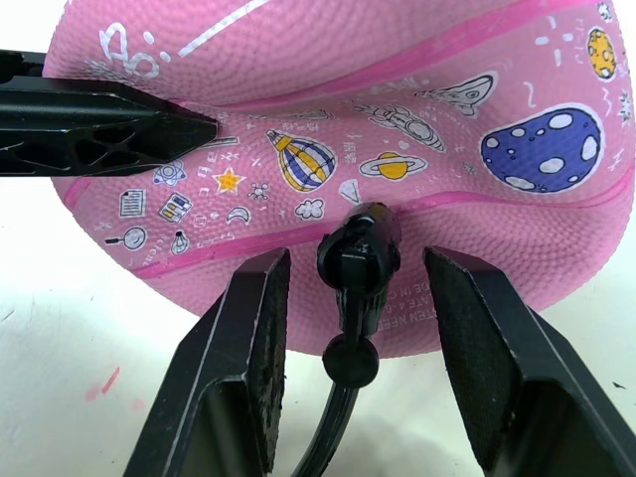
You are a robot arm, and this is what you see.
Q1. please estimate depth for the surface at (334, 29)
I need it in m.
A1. about 0.067 m

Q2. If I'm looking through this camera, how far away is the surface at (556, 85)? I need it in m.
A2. about 0.074 m

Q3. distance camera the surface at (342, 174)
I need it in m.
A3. about 0.123 m

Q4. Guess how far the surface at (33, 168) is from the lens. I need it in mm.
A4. about 106 mm

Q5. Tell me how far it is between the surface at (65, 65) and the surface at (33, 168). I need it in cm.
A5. about 3.0 cm

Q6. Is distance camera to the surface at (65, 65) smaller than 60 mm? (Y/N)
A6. N

